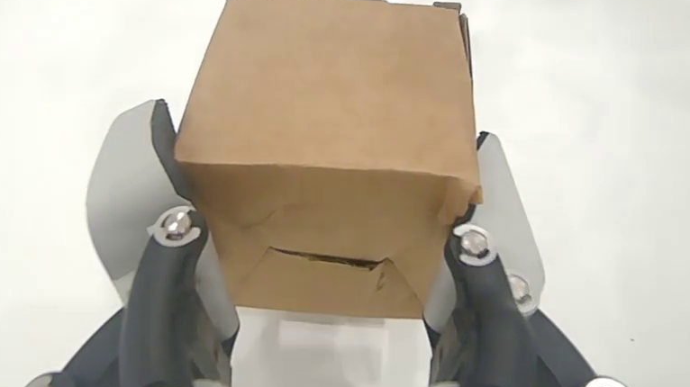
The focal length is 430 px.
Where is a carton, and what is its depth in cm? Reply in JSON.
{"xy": [327, 97], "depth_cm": 11.5}
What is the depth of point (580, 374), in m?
0.07
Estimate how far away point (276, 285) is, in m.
0.13
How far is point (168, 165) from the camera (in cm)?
9.6
